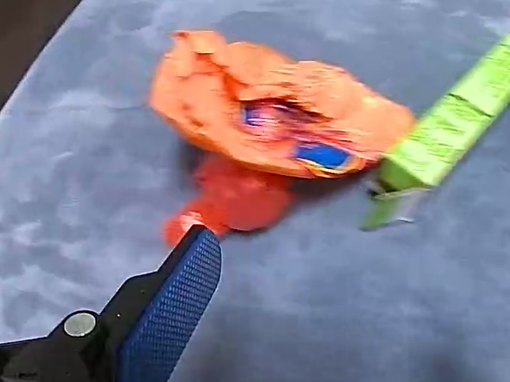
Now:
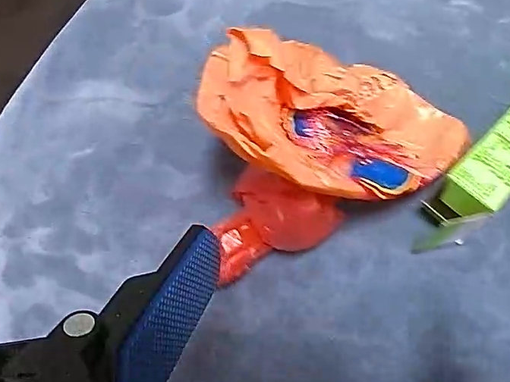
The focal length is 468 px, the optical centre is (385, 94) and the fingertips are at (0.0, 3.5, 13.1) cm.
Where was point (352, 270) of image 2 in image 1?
[303, 248]
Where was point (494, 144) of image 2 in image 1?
[432, 125]
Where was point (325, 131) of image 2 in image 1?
[272, 120]
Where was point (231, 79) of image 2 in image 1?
[178, 75]
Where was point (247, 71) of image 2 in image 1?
[193, 68]
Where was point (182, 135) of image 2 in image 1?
[152, 134]
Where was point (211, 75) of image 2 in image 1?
[164, 74]
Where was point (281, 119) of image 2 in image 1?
[229, 110]
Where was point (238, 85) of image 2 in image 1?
[185, 80]
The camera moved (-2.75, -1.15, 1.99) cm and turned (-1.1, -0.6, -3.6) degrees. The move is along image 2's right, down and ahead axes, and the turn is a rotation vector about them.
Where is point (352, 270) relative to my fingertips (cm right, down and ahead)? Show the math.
Same point in image 1: (303, 248)
Lens distortion: small
Without the rotation = (303, 248) rotated by (1.1, 0.6, 3.6) degrees = (299, 233)
Shift in x = 299 - 352 = -53 px
Pixels from centre = 299 - 385 = -86 px
Depth = (focal length * move right - pixels from centre * move ahead) / shift = (468 * (-2.75) - (-86) * 1.99) / (-53) = (-1287 - (-171.14)) / (-53) = -1115.86 / (-53) = 21.1 cm
Right of the camera: about -1.5 cm
Down from the camera: about 8.4 cm
From the fingertips = (right, down, depth) - fingertips = (-1.5, 8.4, 21.1) - (0.0, 3.5, 13.1) = (-1.5, 4.9, 8.0) cm
Would the fingertips close on that exact spot? no
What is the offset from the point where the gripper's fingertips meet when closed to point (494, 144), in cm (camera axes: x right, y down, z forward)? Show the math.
Same point in image 1: (432, 125)
Lens distortion: small
Without the rotation = (432, 125) rotated by (1.1, 0.6, 3.6) degrees = (435, 119)
Shift in x = 435 - 494 = -59 px
Pixels from centre = 435 - 385 = 50 px
Depth = (focal length * move right - pixels from centre * move ahead) / shift = (468 * (-2.75) - 50 * 1.99) / (-59) = (-1287 - 99.5) / (-59) = -1386.5 / (-59) = 23.5 cm
Right of the camera = (x - centre x) * depth / focal length = (494 - 385) * 23.5 / 468 = 5.5 cm
Down from the camera = (y - centre y) * depth / focal length = (144 - 94) * 23.5 / 468 = 2.5 cm
From the fingertips = (right, down, depth) - fingertips = (5.5, 2.5, 23.5) - (0.0, 3.5, 13.1) = (5.5, -1.0, 10.4) cm
Would the fingertips close on that exact spot? no
